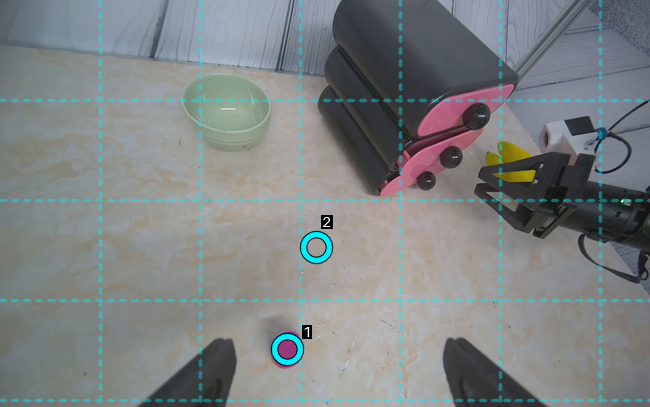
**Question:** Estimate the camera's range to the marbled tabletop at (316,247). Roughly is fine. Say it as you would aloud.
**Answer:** Twelve inches.

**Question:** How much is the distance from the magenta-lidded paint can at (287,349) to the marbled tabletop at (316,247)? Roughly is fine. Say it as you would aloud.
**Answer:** Five inches.

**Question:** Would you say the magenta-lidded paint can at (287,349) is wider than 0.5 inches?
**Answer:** Yes.

